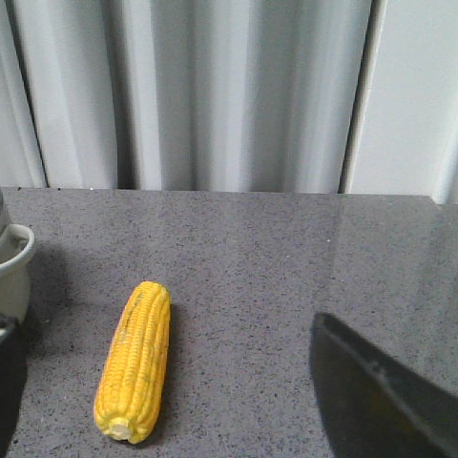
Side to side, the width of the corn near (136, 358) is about 5.0 centimeters.
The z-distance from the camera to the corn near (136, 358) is 37.3 centimeters.
